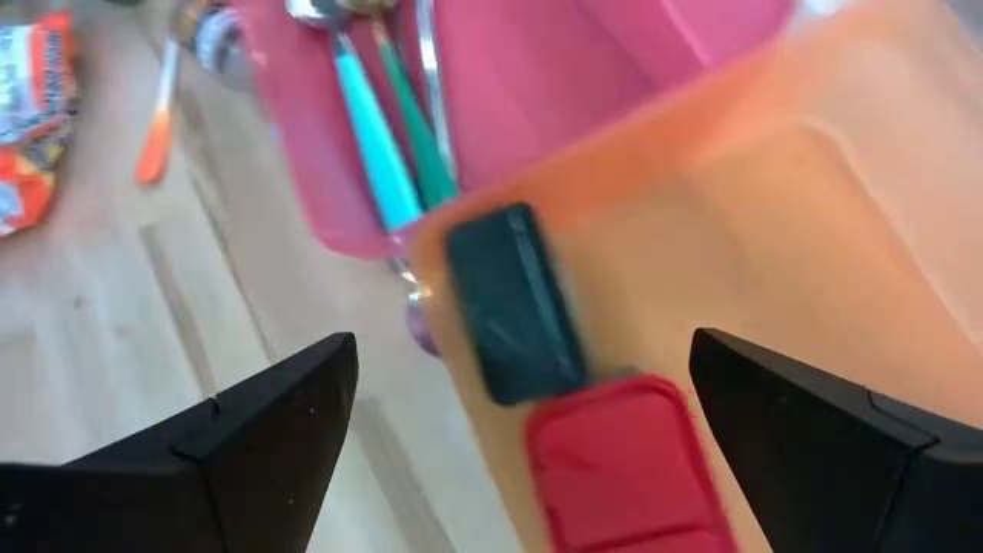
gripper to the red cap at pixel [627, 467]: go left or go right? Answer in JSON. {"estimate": "right"}
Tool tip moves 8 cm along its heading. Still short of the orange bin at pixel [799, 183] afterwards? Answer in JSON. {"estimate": true}
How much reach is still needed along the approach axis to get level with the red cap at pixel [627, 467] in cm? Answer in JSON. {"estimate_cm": 1.1}
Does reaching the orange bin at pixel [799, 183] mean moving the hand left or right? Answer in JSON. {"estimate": "right"}
